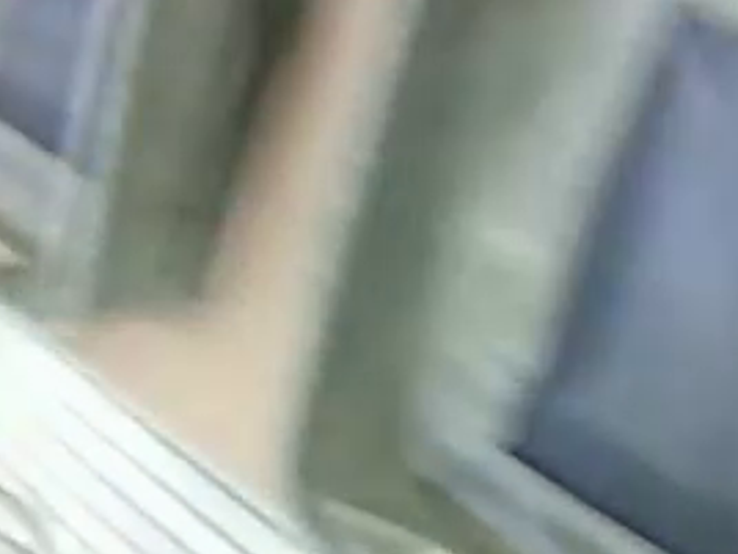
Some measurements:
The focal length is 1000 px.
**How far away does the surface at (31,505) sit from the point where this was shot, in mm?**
Measured from the camera, the surface at (31,505) is 724 millimetres away.

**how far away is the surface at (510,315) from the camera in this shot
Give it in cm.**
The surface at (510,315) lies at roughly 33.8 centimetres from the camera.

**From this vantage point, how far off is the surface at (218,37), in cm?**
The surface at (218,37) is at a depth of 35.2 centimetres.

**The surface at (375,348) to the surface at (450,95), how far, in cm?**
Going straight from the surface at (375,348) to the surface at (450,95) covers 8.8 centimetres.

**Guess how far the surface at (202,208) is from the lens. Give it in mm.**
The z-distance from the camera to the surface at (202,208) is 395 millimetres.

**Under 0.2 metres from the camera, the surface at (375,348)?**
No.

